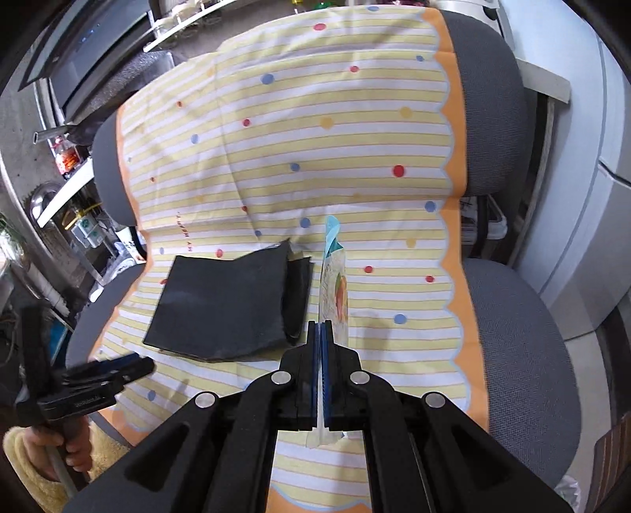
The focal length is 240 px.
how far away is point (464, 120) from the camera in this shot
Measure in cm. 20.5 centimetres
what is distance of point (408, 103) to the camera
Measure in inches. 8.4 inches
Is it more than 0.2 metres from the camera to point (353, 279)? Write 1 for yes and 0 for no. 1
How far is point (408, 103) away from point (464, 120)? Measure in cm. 7.0 centimetres
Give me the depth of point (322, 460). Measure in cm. 16.1 centimetres
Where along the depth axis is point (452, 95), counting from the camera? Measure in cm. 19.3 centimetres
